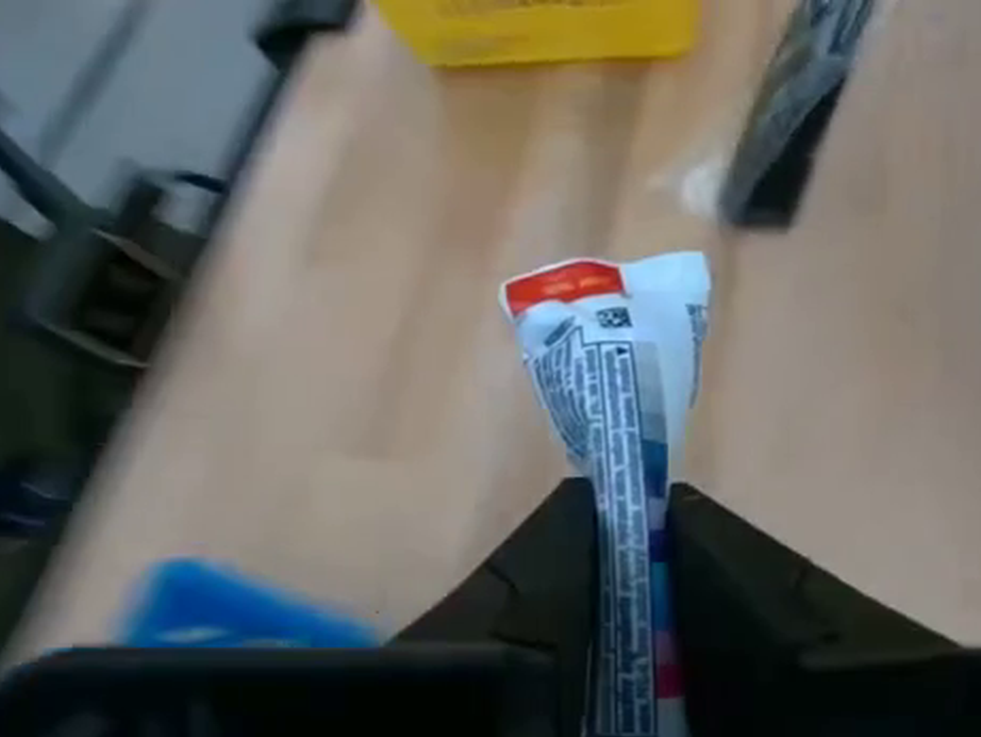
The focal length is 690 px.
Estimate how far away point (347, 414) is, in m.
0.251
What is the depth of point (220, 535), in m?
0.243
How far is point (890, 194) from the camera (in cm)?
23.3
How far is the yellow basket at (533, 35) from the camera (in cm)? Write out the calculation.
Actual size: about 12.8 cm
Opposite edges: (398, 33), (694, 33)
Size in pixels = 694 - 398 = 296 px
Distance = focal length * actual size / size in pixels = 690 * 12.8 / 296 = 29.8 cm
